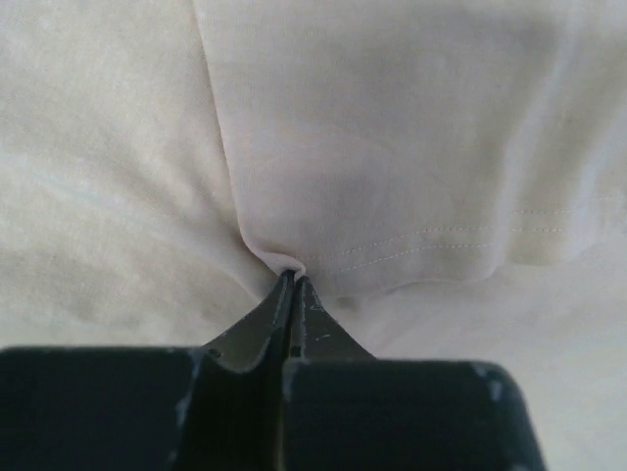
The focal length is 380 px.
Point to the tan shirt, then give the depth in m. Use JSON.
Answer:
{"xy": [392, 147], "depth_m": 0.135}

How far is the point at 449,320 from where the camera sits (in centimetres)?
17.9

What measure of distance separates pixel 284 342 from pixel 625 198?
0.16m

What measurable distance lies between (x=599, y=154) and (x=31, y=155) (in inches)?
7.75

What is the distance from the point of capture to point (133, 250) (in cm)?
13.6

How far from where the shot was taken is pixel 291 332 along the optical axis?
9.6cm

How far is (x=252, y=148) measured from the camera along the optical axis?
12.7cm

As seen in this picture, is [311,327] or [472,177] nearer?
[311,327]

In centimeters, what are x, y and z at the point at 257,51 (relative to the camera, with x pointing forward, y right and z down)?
(11.3, -1.6, -5.5)

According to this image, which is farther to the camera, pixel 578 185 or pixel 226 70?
pixel 578 185

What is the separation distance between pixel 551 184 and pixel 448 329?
0.08 meters

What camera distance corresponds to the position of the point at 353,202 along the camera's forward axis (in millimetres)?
143

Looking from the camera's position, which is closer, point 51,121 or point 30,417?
point 30,417

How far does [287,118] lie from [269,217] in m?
0.04

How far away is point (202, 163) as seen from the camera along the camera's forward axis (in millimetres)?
126

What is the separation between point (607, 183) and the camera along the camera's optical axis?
15.2 cm

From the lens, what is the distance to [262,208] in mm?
137

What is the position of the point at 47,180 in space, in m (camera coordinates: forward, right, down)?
(0.120, -0.083, -0.018)
